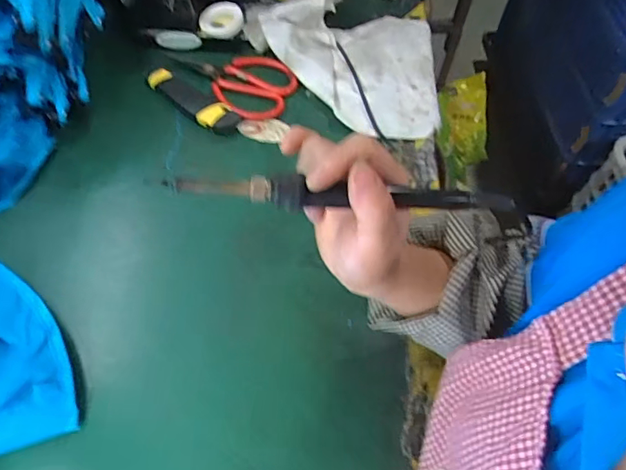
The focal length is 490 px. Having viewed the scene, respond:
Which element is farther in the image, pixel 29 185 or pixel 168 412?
pixel 29 185

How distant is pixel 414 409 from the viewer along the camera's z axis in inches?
18.36

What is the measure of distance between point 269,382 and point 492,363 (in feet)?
0.782

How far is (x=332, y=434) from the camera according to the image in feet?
1.507

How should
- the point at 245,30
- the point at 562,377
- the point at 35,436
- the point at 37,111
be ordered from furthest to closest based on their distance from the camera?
the point at 245,30 → the point at 37,111 → the point at 35,436 → the point at 562,377

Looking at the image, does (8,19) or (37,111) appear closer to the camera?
(8,19)

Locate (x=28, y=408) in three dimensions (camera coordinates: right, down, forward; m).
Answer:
(-0.248, 0.151, 0.426)

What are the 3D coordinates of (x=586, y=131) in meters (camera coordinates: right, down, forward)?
(0.628, -0.238, 1.123)

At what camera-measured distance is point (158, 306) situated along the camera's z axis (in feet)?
1.651

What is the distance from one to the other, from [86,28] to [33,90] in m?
0.130

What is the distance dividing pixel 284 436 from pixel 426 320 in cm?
19.2

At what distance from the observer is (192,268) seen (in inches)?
20.02

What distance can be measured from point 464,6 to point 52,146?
1039mm

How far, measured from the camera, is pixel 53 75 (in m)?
0.569

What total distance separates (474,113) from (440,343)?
3.472 ft

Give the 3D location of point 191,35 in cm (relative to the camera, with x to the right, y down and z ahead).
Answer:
(-16.4, -27.0, 66.2)

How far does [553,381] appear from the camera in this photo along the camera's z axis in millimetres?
262

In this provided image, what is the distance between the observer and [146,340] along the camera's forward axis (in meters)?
0.493

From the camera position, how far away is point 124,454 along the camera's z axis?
0.449 meters

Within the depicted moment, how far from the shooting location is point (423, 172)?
600 millimetres

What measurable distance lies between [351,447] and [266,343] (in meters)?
0.126

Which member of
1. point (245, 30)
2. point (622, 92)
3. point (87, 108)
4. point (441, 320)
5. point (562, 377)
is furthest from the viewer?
point (622, 92)

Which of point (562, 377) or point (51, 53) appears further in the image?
point (51, 53)
